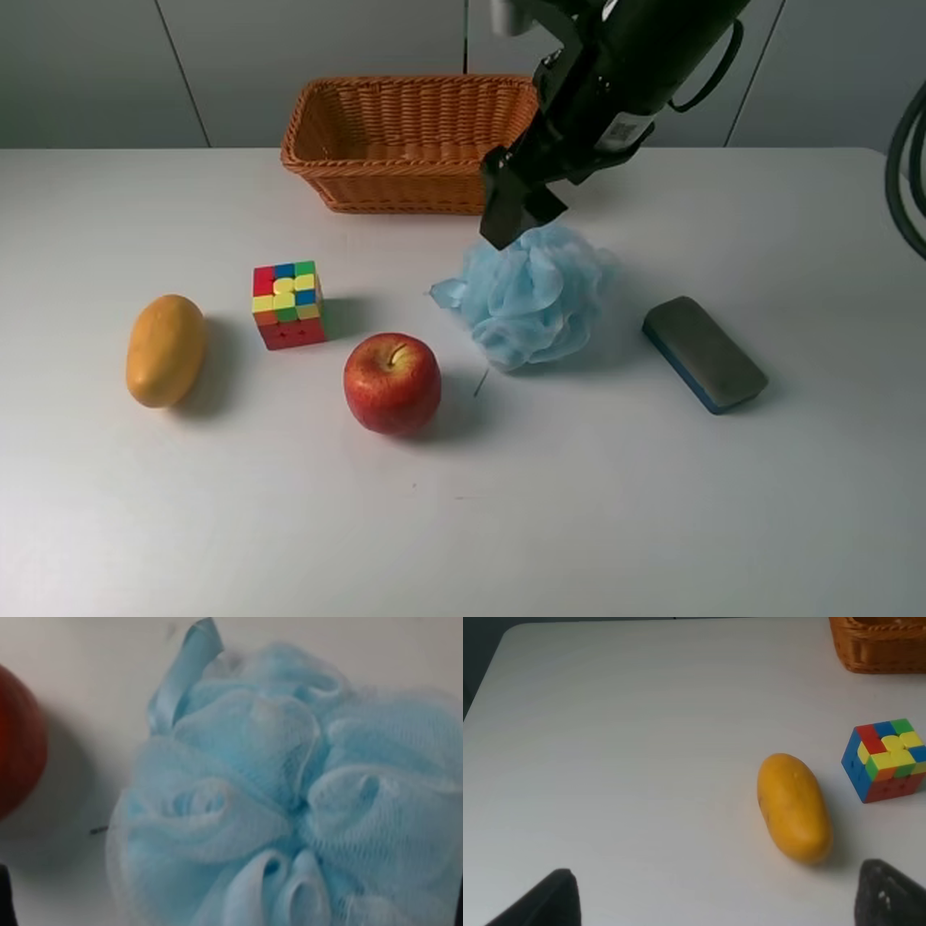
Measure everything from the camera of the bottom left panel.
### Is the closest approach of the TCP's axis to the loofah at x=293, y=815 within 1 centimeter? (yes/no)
no

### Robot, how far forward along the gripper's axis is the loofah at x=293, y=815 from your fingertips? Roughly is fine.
about 5 centimeters

